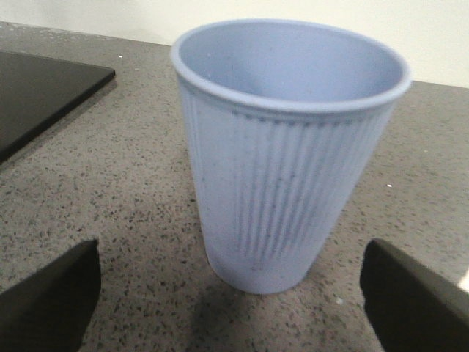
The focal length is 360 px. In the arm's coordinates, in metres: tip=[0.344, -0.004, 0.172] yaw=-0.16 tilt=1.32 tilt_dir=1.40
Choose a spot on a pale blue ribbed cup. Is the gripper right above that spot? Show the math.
Pale blue ribbed cup: pixel (281, 92)
Where the gripper would land: (235, 351)
Error right in the image ≈ 0.019 m
Error up in the image ≈ 0.064 m
Image right, in the arm's axes = (cos(yaw), sin(yaw)) = (cos(-0.16), sin(-0.16)) = (0.987, -0.159)
Image up, in the arm's axes = (-sin(yaw), cos(yaw)) = (0.159, 0.987)
Move = error right * image right + error up * image up = 0.019 * (0.987, -0.159) + 0.064 * (0.159, 0.987) = (0.029, 0.060) m
Target = tip + move = (0.344, -0.004) + (0.029, 0.060) = (0.373, 0.056) m
Length of the move = sqrt(0.029^2 + 0.060^2) = 0.067 m
Lined up (within 0.02 m)? 0.067 >= 0.02, so no
